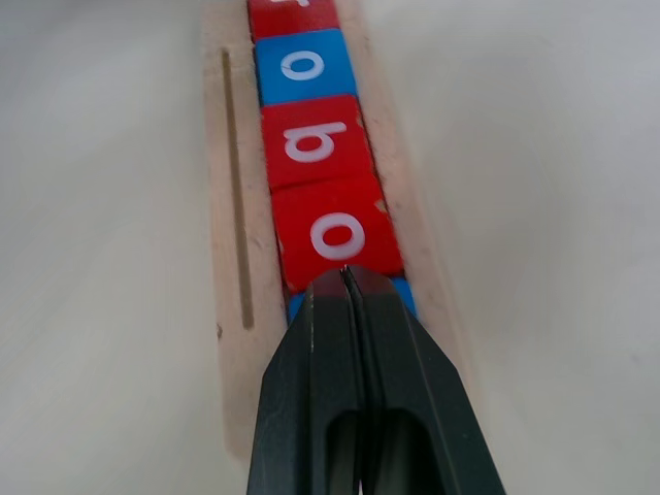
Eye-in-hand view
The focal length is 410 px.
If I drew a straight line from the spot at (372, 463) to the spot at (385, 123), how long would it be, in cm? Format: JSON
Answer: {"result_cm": 10.2}
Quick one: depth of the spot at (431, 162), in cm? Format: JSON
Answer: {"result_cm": 12.6}
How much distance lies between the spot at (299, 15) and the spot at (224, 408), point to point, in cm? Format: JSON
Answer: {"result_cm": 13.1}
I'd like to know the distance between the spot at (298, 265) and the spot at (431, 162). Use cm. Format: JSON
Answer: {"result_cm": 5.5}
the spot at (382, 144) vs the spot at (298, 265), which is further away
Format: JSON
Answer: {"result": "spot at (382, 144)"}
